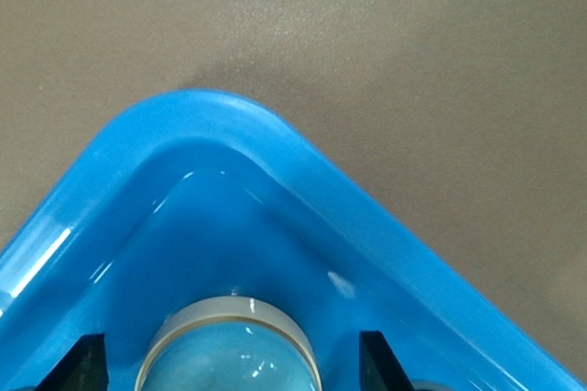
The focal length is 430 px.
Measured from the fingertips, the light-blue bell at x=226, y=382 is 0.04 m away.
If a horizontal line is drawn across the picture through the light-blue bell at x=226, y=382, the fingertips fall above it.
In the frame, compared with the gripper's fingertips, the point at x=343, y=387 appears lower.
